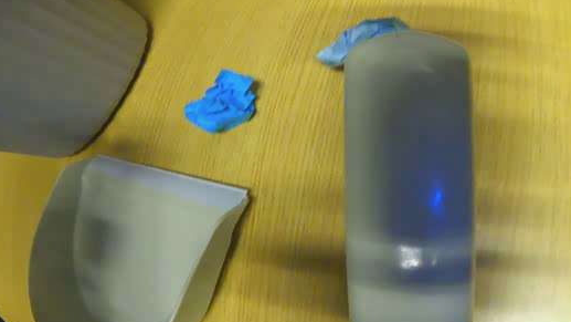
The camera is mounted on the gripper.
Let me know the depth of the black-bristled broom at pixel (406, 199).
8.1 cm
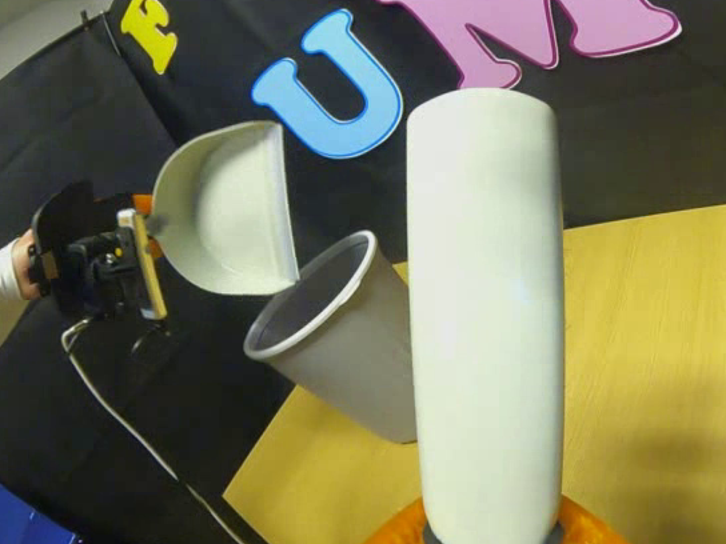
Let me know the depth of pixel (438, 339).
9.0 cm
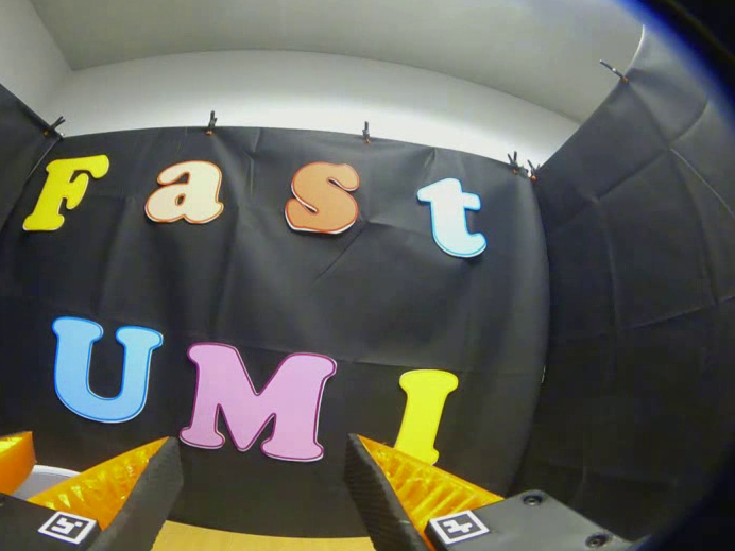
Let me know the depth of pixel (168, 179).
53.1 cm
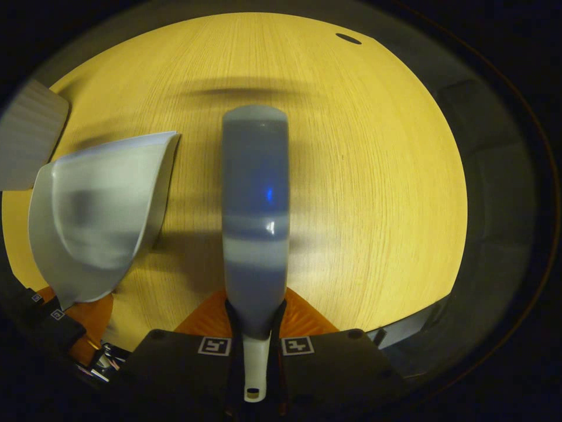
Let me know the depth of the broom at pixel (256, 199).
8.7 cm
